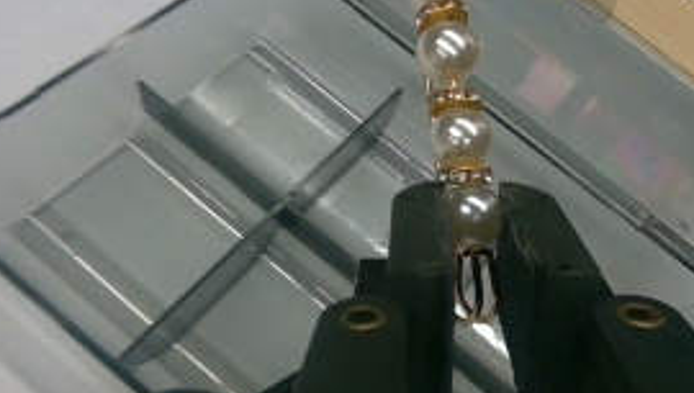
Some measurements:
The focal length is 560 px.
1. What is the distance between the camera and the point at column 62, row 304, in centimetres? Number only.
17.5
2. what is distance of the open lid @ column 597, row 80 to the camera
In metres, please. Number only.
0.241
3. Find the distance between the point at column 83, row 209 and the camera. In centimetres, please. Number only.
18.7
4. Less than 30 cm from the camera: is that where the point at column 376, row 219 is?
yes
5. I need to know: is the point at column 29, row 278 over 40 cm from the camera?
no
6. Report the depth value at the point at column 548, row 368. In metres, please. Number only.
0.073
